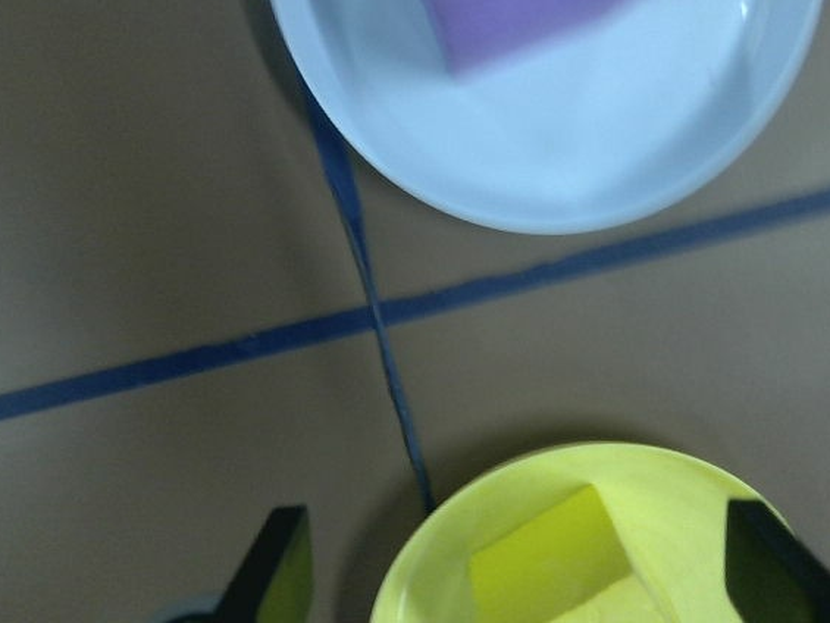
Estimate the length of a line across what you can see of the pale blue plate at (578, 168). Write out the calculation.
Actual size: about 17.8 cm
Opposite edges: (304, 75), (795, 75)
Apparent size = 795 - 304 = 491 px
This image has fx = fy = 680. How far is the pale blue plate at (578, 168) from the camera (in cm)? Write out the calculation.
Depth = focal length * actual size / apparent size = 680 * 17.8 / 491 = 24.7 cm
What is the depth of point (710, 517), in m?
0.284
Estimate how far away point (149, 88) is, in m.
0.250
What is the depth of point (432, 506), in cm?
28.5
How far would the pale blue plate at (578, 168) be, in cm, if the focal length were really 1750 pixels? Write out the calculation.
Depth = focal length * actual size / apparent size = 1750 * 17.8 / 491 = 63.4 cm
